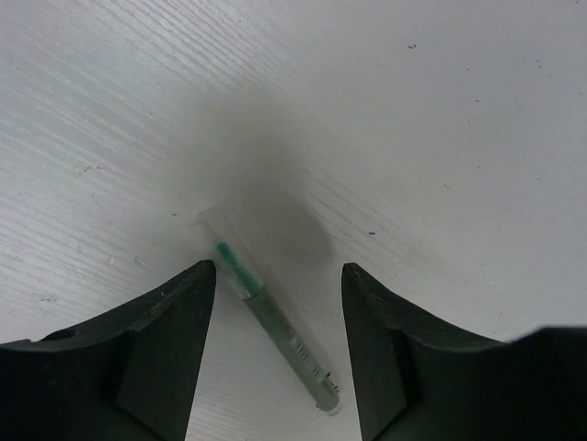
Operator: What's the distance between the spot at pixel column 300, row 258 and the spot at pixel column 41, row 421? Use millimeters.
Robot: about 111mm
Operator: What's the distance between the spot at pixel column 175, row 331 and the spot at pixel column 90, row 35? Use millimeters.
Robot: about 97mm
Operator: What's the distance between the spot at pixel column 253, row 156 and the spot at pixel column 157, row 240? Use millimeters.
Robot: about 50mm
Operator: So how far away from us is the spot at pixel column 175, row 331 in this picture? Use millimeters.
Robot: about 98mm
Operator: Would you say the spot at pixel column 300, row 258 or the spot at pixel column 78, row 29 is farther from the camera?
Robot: the spot at pixel column 300, row 258
